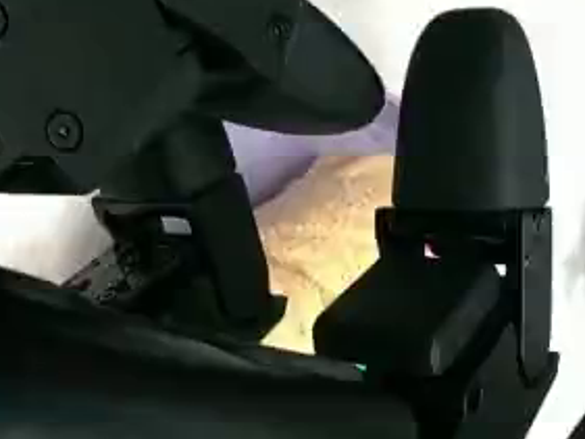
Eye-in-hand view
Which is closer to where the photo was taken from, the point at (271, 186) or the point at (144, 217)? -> Closer: the point at (144, 217)
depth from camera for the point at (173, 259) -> Somewhere near 0.143 meters.
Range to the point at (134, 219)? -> I'd say 0.142 meters.
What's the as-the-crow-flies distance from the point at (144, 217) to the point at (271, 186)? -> Roughly 0.181 meters in a straight line.
